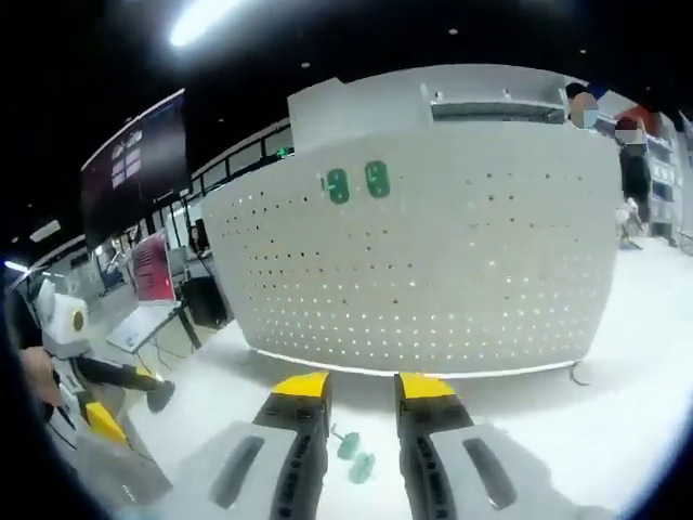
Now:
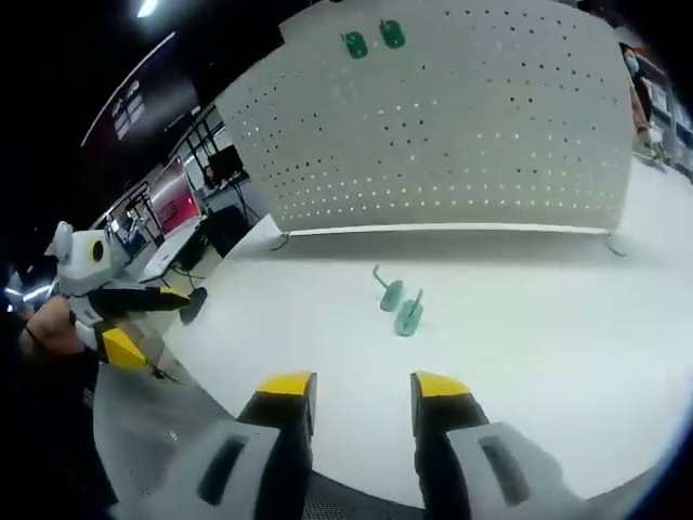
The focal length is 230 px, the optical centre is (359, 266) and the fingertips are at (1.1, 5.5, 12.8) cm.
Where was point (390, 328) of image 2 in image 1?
[345, 475]
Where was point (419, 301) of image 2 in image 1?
[374, 453]
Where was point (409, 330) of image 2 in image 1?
[363, 479]
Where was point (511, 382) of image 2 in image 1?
out of view
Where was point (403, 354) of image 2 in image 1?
[355, 498]
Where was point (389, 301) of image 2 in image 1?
[345, 450]
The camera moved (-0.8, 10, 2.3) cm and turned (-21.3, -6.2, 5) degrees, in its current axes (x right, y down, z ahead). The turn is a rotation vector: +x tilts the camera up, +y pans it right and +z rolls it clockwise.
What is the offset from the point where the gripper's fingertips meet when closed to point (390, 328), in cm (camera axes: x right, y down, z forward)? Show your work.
Same point in image 1: (345, 475)
Lens distortion: too large to triangulate
Depth ~ 25.5 cm
Right of the camera ~ 3.5 cm
Down from the camera ~ 7.2 cm
Offset = (right, down, depth) - fingertips = (3.5, 7.2, 25.5) - (1.1, 5.5, 12.8) = (2.4, 1.7, 12.7) cm
Between the fingers? no
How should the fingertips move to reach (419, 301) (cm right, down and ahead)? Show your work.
Same point in image 1: (374, 453)
Lens distortion: too large to triangulate
Depth ~ 27.2 cm
Right of the camera ~ 7.3 cm
Down from the camera ~ 4.3 cm
Offset = (right, down, depth) - fingertips = (7.3, 4.3, 27.2) - (1.1, 5.5, 12.8) = (6.2, -1.2, 14.4) cm
Between the fingers? no
